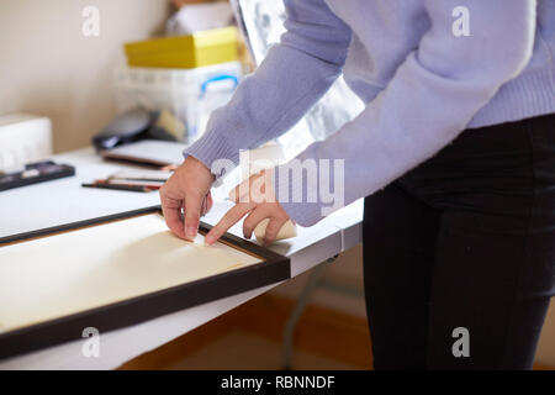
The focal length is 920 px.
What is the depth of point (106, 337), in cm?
148.2
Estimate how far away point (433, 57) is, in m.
1.49
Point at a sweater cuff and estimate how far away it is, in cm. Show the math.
Location: (213, 153)
Endpoints: (193, 143), (237, 164)
Apparent size = √((237 − 193)² + (164 − 143)²) = 49 px
Physical size ≈ 9.4 cm
Depth = focal length × physical size ÷ apparent size = 920 × 9.4 ÷ 49 = 176.5 cm
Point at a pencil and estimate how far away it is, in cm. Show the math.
Location: (121, 188)
Endpoints: (82, 184), (156, 189)
Apparent size = √((156 − 82)² + (189 − 184)²) = 74 px
Physical size ≈ 16.5 cm
Depth = focal length × physical size ÷ apparent size = 920 × 16.5 ÷ 74 = 205.1 cm
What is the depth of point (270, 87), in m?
1.79
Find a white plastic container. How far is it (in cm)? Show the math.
Location: (179, 91)
Endpoints: (116, 90), (232, 91)
Apparent size = √((232 − 116)² + (91 − 90)²) = 116 px
Physical size ≈ 31.3 cm
Depth = focal length × physical size ÷ apparent size = 920 × 31.3 ÷ 116 = 248.2 cm
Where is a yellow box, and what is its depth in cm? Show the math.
Location: (185, 49)
Endpoints: (127, 56), (237, 43)
Apparent size = √((237 − 127)² + (56 − 43)²) = 111 px
Physical size ≈ 29.8 cm
Depth = focal length × physical size ÷ apparent size = 920 × 29.8 ÷ 111 = 247.0 cm
